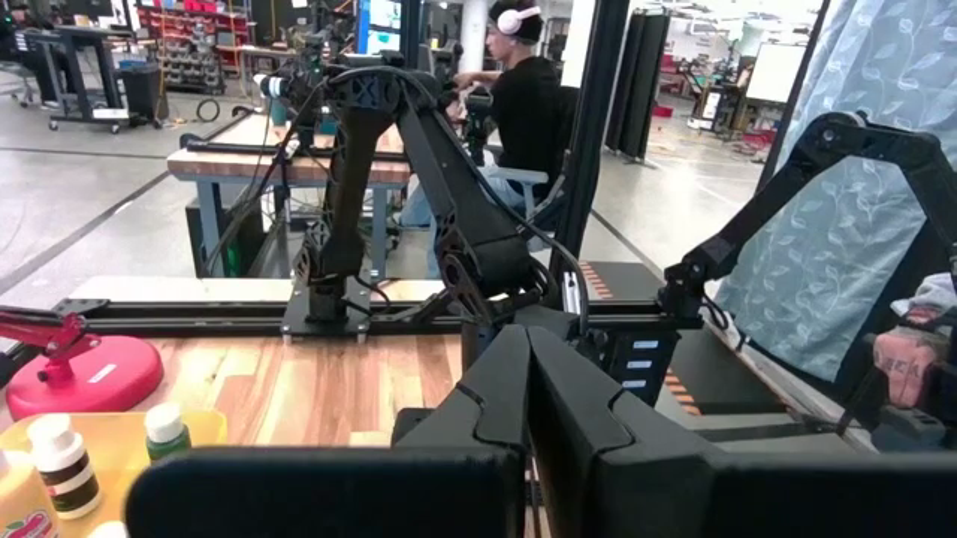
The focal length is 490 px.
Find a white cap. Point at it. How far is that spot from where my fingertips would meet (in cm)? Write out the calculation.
Where the fingertips would meet: at (526, 357), depth ≈ 11.0 cm
White cap: at (165, 417), depth ≈ 42.4 cm
Ahead = object depth - fingertip depth = 42.4 - 11.0 = 31.4 cm
Right of the fingertips ≈ -29.0 cm
Down from the fingertips ≈ 10.9 cm
Straight-line distance = √(ahead² + right² + down²) = √(31.4² + (-29.0)² + 10.9²) = 44.1 cm
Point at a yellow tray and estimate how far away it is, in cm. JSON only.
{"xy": [114, 432], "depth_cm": 47.0}
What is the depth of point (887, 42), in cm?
171.5
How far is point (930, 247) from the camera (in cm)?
166.6
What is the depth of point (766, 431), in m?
1.88
